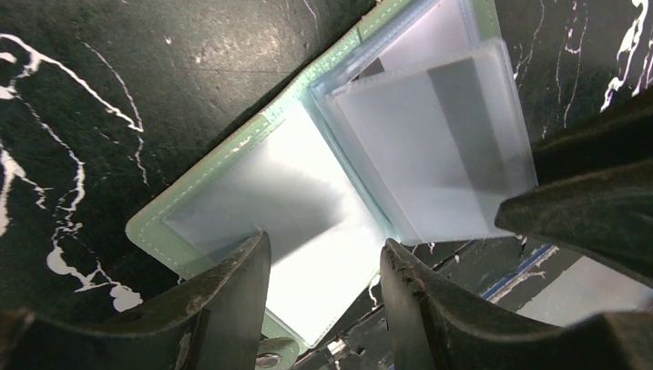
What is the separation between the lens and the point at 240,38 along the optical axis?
0.12 meters

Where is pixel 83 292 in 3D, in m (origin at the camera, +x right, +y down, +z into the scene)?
(-0.078, 0.034, 0.124)

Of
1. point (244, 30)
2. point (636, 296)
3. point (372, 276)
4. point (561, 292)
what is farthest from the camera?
point (636, 296)

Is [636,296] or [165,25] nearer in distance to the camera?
[165,25]

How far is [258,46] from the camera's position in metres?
0.12

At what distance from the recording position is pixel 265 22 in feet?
0.40

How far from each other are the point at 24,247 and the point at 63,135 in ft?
0.12

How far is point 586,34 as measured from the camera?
217 millimetres

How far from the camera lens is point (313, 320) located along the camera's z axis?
181mm

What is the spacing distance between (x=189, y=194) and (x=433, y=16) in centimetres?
10.4

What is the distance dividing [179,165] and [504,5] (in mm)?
152

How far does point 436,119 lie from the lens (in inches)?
5.07

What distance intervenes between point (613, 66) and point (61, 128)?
29.8 cm

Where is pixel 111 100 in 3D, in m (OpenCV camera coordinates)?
(-0.059, -0.023, 0.107)

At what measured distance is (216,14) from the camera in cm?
11.3

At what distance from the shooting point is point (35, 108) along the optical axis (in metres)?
0.10

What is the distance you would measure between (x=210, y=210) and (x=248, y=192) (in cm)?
1.4

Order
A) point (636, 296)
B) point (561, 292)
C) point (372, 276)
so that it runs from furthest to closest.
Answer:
point (636, 296)
point (561, 292)
point (372, 276)

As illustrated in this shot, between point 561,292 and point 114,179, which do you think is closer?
point 114,179

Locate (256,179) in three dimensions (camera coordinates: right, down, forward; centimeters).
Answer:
(-2.4, -0.2, 13.8)

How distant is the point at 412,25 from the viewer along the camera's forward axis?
0.14 m

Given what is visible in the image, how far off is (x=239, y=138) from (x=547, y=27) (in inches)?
6.60
